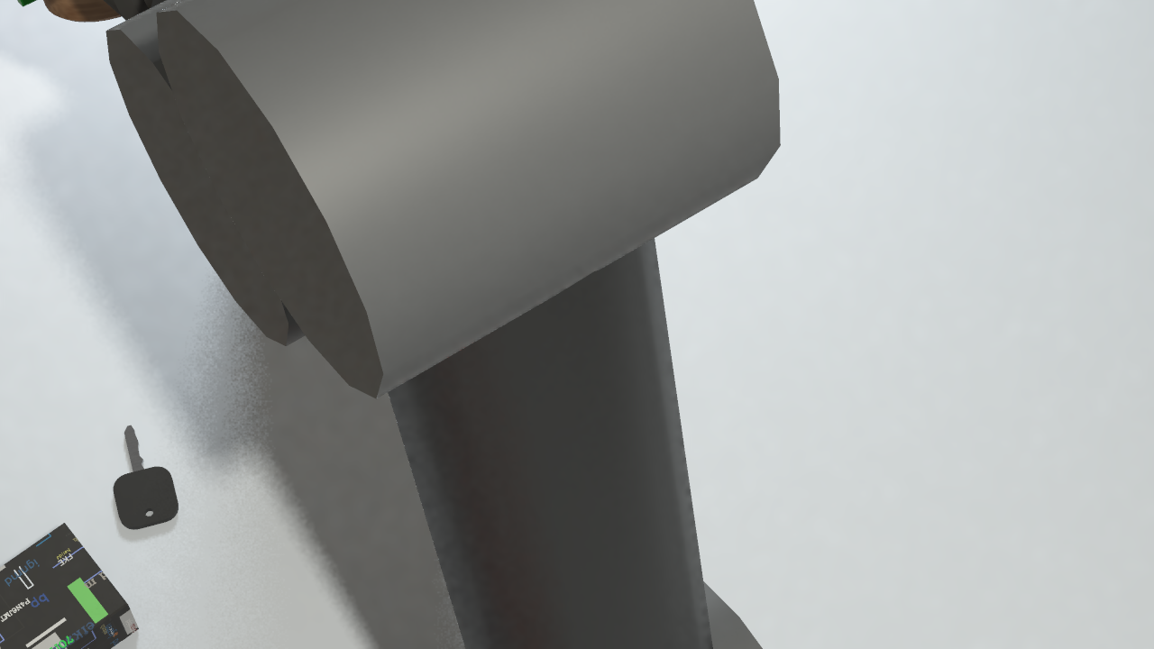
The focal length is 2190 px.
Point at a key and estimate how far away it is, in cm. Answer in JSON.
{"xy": [144, 491], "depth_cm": 101.7}
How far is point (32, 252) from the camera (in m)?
1.078
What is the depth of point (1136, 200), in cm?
110.9
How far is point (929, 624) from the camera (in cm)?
100.2
